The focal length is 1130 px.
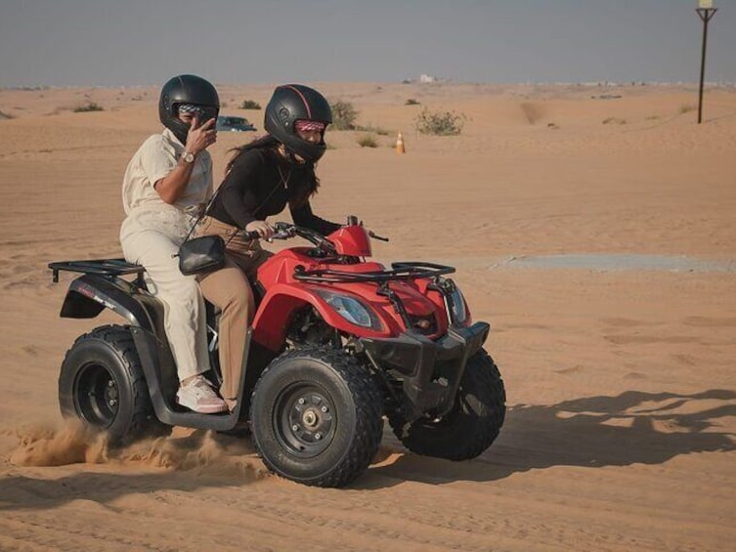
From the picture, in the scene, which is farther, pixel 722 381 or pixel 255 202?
pixel 722 381

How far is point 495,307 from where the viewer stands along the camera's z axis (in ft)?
38.3

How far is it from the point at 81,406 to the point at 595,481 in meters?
3.02

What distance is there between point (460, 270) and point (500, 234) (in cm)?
435

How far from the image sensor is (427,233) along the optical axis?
18.4m

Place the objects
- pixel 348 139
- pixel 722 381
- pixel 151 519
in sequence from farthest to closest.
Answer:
pixel 348 139 > pixel 722 381 > pixel 151 519

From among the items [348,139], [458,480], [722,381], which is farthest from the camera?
[348,139]

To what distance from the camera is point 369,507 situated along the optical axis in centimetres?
538

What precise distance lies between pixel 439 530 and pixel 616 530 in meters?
0.82

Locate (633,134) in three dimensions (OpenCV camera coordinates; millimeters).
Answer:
(9475, -5051, 40494)

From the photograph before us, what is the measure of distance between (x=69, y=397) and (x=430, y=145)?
3467 centimetres

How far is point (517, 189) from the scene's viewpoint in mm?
25923

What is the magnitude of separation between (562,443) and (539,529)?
2.00 m

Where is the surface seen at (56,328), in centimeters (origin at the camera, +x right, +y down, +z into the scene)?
(-290, 49, 1051)

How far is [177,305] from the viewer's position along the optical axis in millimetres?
6217

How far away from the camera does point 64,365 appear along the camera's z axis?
22.3 ft

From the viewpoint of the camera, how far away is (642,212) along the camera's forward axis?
20.5m

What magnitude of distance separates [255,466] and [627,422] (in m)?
2.75

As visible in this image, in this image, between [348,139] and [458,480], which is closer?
[458,480]

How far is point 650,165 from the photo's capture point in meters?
31.3

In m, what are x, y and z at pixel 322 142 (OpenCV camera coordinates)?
(-0.25, -0.74, 6.28)

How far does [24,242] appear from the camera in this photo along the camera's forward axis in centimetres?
1667

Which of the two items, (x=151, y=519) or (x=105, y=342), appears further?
(x=105, y=342)
